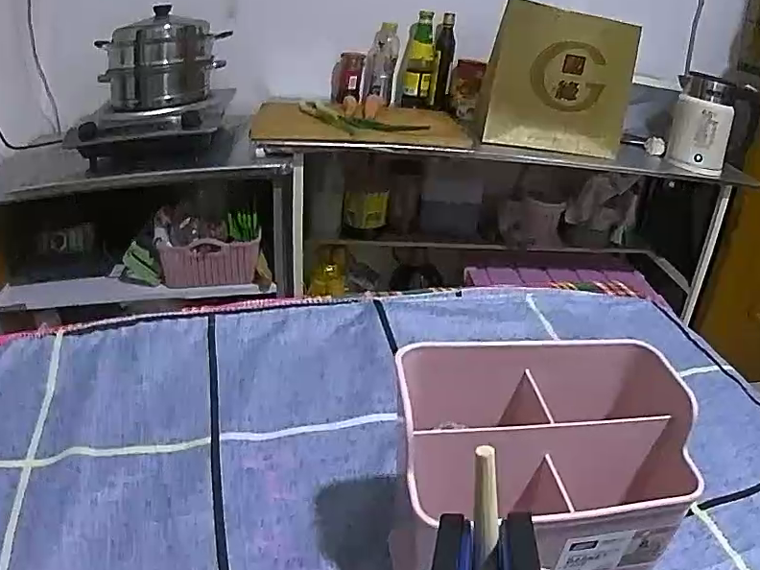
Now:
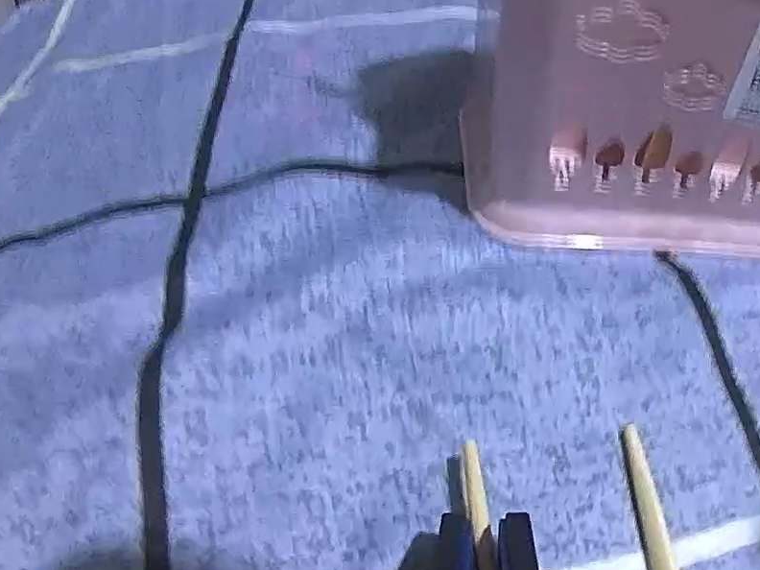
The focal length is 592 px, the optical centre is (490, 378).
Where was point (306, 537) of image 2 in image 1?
out of view
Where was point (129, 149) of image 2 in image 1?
[165, 568]
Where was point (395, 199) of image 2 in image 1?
out of view
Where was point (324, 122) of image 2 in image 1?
[303, 563]
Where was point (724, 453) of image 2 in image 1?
out of view
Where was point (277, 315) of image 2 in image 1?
out of view
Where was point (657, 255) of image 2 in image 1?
out of view
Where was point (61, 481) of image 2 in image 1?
out of view
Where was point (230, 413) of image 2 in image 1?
out of view
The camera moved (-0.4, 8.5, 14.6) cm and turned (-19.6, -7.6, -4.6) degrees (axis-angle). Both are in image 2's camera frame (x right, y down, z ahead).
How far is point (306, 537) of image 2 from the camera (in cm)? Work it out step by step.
Same point in image 1: out of view, so can't triangulate
Depth by eye ≈ 13.0 cm
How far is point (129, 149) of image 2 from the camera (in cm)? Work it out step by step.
Same point in image 1: (165, 568)
Lens distortion: too large to triangulate
Depth by eye ≈ 20.2 cm
